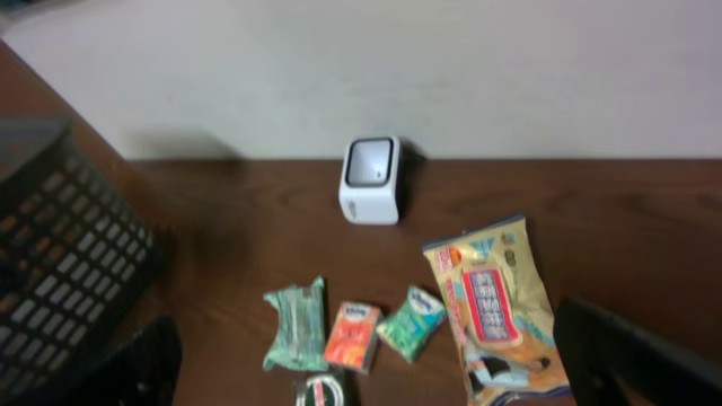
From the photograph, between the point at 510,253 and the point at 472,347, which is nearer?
the point at 472,347

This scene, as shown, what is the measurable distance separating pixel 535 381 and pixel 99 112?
1026mm

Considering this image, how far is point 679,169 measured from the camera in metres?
0.474

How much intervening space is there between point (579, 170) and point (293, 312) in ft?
1.453

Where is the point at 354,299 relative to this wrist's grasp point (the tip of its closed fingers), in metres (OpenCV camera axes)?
(-0.004, 0.097, 0.400)

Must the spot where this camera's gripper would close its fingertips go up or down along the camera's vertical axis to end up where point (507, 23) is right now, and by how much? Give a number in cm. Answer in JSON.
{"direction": "up", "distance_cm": 24.7}

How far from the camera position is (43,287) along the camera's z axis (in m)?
0.482

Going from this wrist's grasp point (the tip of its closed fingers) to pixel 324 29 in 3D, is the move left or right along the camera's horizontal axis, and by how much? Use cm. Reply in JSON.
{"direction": "left", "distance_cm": 4.7}

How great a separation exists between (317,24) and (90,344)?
58.6 centimetres

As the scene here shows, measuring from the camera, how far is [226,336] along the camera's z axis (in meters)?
0.518

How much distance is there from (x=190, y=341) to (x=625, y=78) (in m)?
0.673

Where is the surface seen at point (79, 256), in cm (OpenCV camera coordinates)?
(-39.7, 7.9, 51.8)

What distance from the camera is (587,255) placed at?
17.24 inches

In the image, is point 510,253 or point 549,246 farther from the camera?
point 549,246

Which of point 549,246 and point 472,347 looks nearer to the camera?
point 472,347

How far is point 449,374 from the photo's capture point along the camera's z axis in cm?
39.8

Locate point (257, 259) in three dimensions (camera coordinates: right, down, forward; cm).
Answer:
(-16.2, 9.5, 59.6)

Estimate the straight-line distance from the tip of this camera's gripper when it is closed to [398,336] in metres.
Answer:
0.339

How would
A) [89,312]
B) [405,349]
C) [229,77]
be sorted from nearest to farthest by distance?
1. [405,349]
2. [89,312]
3. [229,77]

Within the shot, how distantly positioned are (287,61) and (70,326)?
50.5 centimetres

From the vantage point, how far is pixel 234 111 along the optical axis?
2.324 ft

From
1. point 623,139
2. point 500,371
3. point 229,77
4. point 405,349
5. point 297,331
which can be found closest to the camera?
point 500,371

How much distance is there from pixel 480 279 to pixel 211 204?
1.782 feet

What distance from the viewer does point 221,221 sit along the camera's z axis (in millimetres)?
688

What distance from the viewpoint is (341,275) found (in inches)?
20.73

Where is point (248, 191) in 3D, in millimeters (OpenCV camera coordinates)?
(-215, -21, 725)

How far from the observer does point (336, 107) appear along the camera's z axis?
0.617 meters
